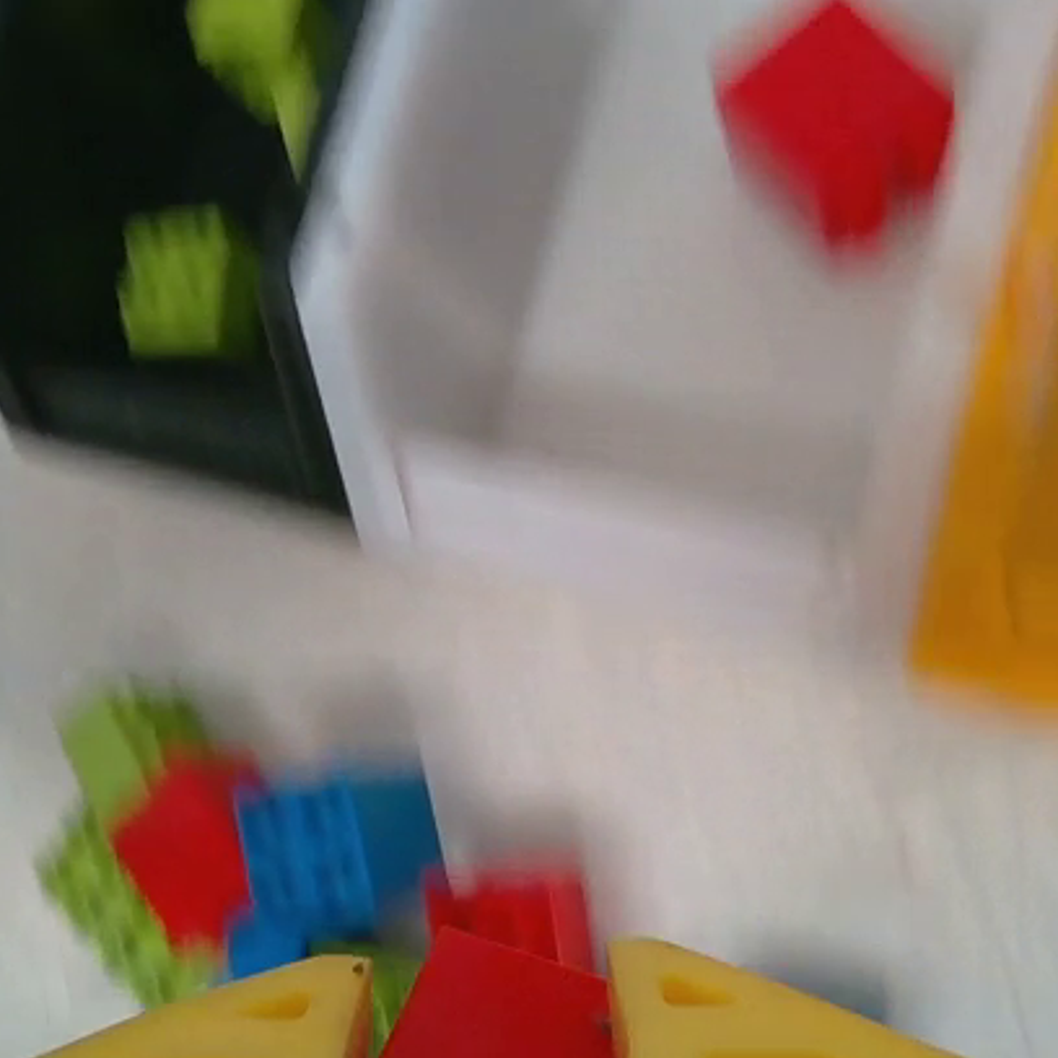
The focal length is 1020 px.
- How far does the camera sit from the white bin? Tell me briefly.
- 9.9 in, roughly.
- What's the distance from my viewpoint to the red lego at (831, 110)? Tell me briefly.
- 7.9 in.
